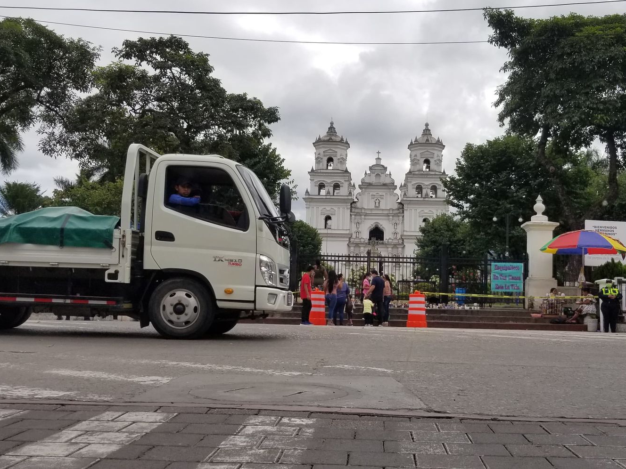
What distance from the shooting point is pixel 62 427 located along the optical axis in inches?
177

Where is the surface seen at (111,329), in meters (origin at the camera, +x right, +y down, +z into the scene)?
(-3.29, 1.56, 12.65)

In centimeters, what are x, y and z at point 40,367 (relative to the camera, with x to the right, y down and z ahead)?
(-252, 124, 723)

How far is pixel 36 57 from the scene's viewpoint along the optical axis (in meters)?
30.4

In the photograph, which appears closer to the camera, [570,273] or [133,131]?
[570,273]

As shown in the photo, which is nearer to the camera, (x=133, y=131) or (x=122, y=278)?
(x=122, y=278)

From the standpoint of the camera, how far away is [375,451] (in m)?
3.98

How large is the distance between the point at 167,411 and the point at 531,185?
1441 inches

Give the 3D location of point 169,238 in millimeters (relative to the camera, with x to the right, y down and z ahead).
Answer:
(-1892, 54, 10203)

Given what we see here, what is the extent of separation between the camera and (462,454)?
155 inches

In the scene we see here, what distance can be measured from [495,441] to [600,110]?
25.8 meters

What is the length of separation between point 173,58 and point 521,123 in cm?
1453

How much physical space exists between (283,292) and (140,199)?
2.32m

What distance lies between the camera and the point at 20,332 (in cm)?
1141

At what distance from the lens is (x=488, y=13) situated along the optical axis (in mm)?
29019

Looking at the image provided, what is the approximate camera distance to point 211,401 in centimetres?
529

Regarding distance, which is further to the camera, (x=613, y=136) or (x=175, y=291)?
(x=613, y=136)

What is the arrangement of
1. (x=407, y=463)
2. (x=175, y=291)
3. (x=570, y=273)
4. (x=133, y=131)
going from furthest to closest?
(x=133, y=131) > (x=570, y=273) > (x=175, y=291) > (x=407, y=463)

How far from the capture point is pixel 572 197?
3987 cm

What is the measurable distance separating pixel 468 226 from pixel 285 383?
39.5m

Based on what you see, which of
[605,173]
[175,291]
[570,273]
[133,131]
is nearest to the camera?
[175,291]

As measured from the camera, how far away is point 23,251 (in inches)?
412

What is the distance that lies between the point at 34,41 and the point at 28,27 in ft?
1.75
